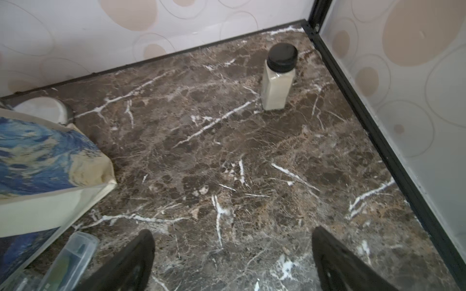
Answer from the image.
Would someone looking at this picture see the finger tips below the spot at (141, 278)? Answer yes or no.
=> No.
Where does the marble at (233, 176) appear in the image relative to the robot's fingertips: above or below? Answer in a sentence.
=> The marble at (233, 176) appears above the robot's fingertips in the image.
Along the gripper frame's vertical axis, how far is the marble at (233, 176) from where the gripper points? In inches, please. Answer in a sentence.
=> The TCP, moving up or down in the gripper frame to center on the marble at (233, 176), needs to go 3.3 in down.
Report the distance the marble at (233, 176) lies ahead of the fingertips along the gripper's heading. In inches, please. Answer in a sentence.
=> To be level with the marble at (233, 176), the gripper must still advance 6.5 in.
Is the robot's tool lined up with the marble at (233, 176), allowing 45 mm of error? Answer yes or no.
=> No.
